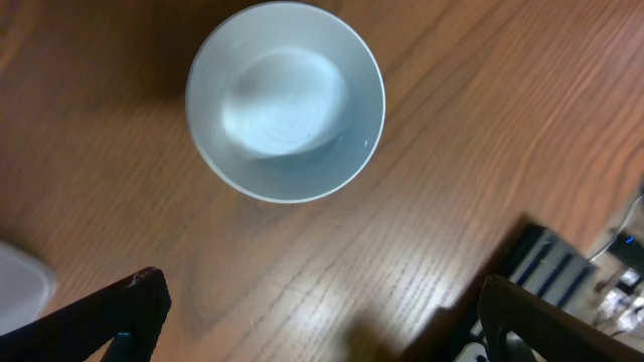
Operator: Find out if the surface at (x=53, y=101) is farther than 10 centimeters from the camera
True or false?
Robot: true
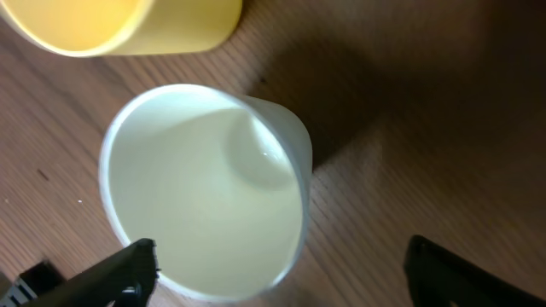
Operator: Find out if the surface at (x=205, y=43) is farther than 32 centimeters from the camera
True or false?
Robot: false
